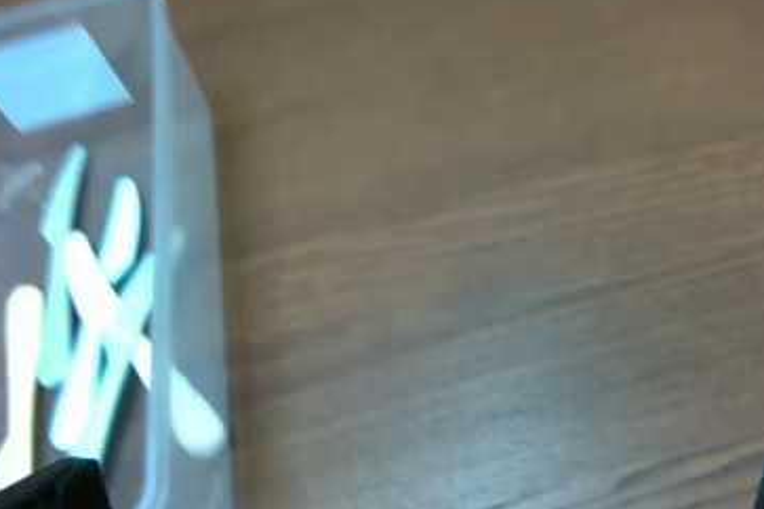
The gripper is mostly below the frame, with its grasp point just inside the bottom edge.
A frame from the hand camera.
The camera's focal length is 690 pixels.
Input: What distance along the pointing axis separates the jaws from the white plastic utensil at pixel column 7, row 461?
Output: 197 millimeters
Input: Which way, and how far, should the hand shift sideways to be centered on the white plastic utensil at pixel column 7, row 461?
Output: Left by 213 millimeters
